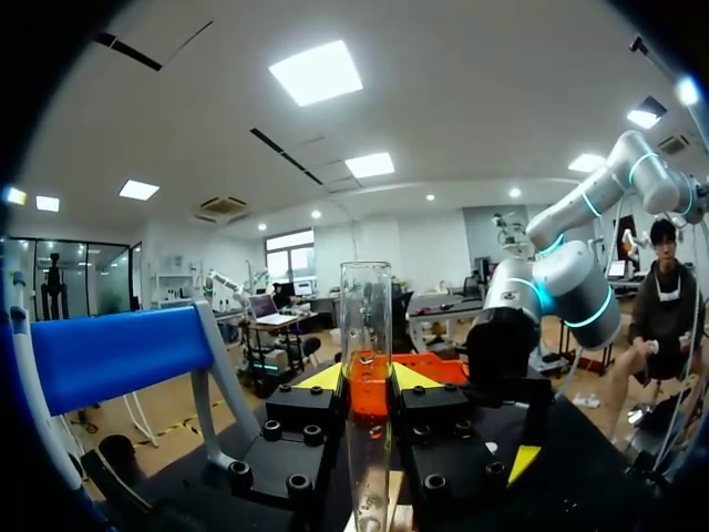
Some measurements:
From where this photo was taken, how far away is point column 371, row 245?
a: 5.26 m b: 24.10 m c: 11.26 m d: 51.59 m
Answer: a
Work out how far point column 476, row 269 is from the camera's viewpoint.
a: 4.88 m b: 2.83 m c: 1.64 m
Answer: a
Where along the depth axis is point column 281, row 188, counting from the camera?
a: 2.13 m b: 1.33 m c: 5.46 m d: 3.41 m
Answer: d
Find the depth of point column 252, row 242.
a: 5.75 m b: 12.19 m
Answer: a
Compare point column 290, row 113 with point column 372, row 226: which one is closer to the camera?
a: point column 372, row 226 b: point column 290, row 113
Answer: b
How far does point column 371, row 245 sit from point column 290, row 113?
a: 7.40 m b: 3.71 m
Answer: b
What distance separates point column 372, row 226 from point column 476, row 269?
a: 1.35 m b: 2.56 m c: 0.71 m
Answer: b
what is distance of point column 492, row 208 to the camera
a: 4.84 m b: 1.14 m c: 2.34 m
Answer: a
